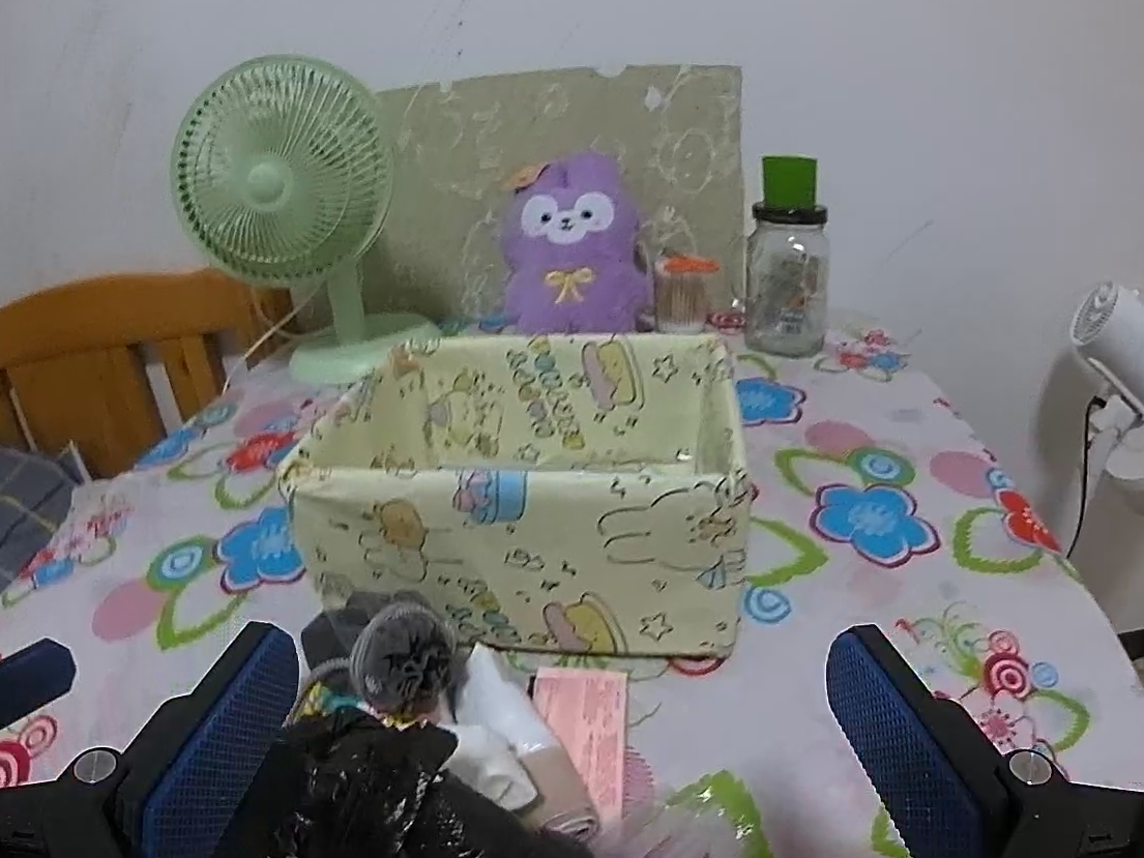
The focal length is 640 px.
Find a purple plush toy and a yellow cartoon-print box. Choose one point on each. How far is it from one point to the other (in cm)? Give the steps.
Purple plush toy: at (568, 231), depth ≈ 58.7 cm
Yellow cartoon-print box: at (557, 487), depth ≈ 23.2 cm
Difference across the image ≈ 22.1 cm
Depth difference = 58.7 - 23.2 = 35.5 cm
Distance = sqrt(difference across the image^2 + depth difference^2) = sqrt(22.1^2 + 35.5^2) = 41.8 cm
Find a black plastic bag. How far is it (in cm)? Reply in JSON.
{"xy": [390, 833], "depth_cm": 13.0}
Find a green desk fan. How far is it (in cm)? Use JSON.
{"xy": [282, 166], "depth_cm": 45.8}
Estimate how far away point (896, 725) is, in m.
0.08
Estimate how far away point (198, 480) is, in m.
0.46
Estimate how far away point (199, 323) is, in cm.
75.4
